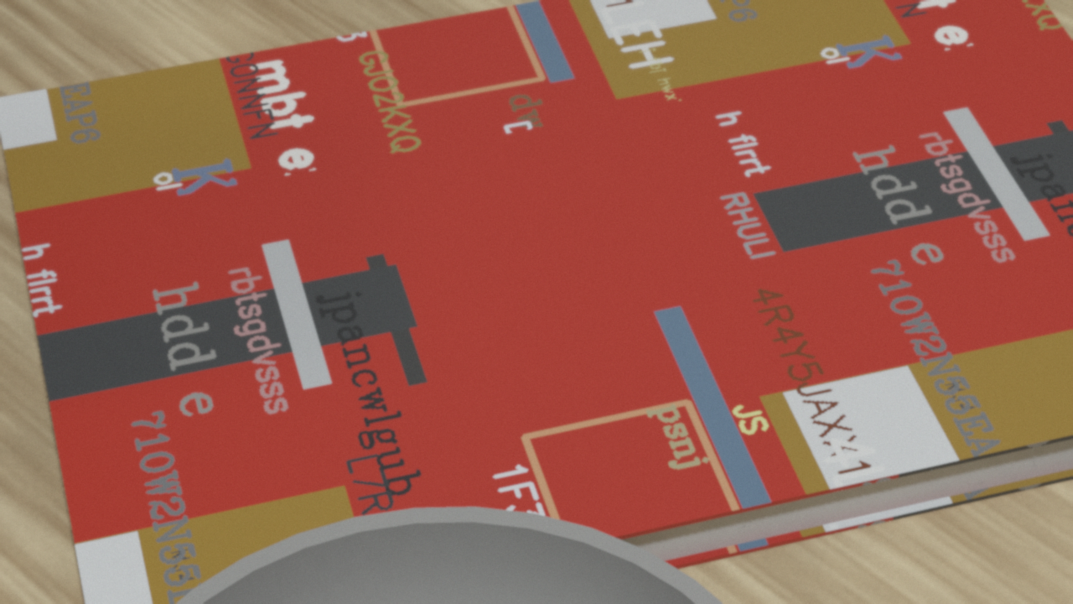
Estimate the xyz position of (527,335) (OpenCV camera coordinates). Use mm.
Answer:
(-2, 6, 412)

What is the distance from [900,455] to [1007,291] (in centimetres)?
4.4

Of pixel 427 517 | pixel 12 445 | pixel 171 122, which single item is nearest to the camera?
pixel 427 517

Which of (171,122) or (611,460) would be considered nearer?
(611,460)

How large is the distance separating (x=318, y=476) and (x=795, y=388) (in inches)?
3.17

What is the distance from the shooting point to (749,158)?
0.445 metres

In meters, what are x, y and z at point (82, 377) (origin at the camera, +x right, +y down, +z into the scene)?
(-0.077, 0.013, 0.407)

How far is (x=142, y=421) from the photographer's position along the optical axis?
399mm

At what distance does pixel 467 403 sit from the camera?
0.401m

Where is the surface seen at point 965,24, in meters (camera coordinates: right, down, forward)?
(0.084, -0.054, 0.473)

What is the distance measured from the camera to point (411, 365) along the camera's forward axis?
0.407m

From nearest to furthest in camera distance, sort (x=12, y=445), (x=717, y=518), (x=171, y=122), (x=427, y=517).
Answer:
1. (x=427, y=517)
2. (x=717, y=518)
3. (x=12, y=445)
4. (x=171, y=122)

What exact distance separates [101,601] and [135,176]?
0.330ft

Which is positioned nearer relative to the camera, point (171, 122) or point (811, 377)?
point (811, 377)

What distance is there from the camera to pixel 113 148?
0.450 m

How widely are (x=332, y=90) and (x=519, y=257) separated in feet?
0.197

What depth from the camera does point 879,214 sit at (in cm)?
43.3

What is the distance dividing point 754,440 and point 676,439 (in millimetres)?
13

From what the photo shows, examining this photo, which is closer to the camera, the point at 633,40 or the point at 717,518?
the point at 717,518

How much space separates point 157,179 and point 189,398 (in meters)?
0.057

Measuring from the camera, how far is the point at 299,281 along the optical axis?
42.3 cm

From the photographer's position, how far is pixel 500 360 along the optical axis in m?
0.408

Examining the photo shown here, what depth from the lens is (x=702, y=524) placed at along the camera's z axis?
38.5 centimetres
